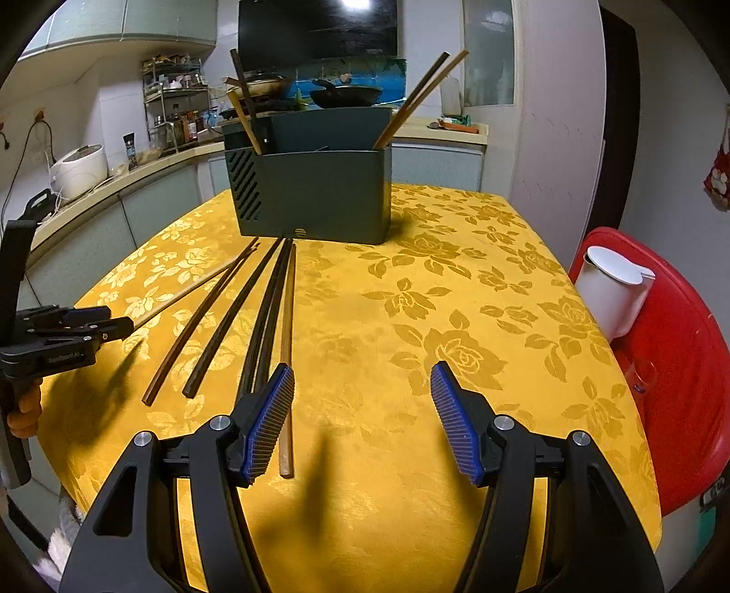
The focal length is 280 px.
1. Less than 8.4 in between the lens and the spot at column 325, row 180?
no
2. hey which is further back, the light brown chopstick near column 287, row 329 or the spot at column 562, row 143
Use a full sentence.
Comparing how far the light brown chopstick near column 287, row 329 and the spot at column 562, row 143 are from the camera, the farther is the spot at column 562, row 143.
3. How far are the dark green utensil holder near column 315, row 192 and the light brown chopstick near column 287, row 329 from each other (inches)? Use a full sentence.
distance from the dark green utensil holder near column 315, row 192 to the light brown chopstick near column 287, row 329 is roughly 6.8 in
